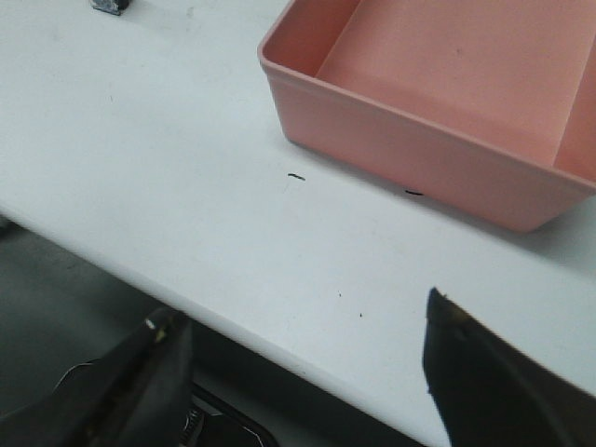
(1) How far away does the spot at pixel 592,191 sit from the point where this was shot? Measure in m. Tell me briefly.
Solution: Roughly 0.268 m.
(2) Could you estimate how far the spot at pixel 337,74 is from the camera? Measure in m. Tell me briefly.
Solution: Estimated at 0.428 m.
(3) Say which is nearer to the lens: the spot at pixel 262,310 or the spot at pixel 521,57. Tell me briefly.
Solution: Looks like the spot at pixel 262,310.
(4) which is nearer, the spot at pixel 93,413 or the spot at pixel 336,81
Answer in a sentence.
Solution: The spot at pixel 93,413 sits closer.
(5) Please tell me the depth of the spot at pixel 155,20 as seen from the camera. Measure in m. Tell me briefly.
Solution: Looks like 0.465 m.
